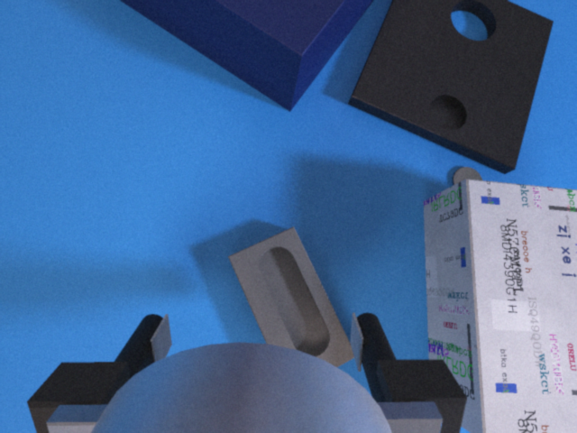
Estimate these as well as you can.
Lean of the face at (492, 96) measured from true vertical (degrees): 90
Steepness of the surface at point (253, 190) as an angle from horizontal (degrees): 0
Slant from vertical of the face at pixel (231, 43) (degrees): 0
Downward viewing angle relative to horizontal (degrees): 76
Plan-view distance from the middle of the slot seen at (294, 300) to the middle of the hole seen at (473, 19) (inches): 8.4
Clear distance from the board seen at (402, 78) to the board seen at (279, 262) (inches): 3.4
